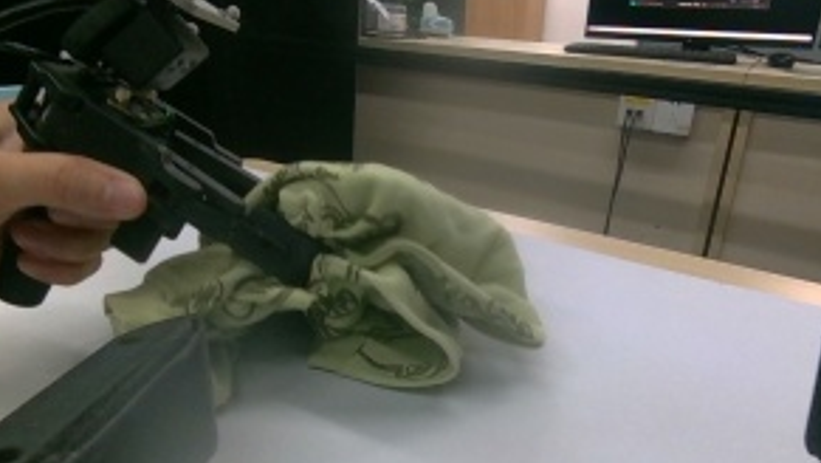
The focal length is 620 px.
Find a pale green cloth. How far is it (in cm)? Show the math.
Position in the image: (418, 272)
Opposite edges: (311, 161), (328, 367)
Span in pixels = √((328 − 311)² + (367 − 161)²) = 207 px
Actual span ≈ 10.2 cm
Distance from the camera = focal length × actual span ÷ span in pixels = 620 × 10.2 ÷ 207 = 30.6 cm
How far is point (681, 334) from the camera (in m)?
0.358
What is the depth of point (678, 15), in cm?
164.0
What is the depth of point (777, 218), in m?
1.393
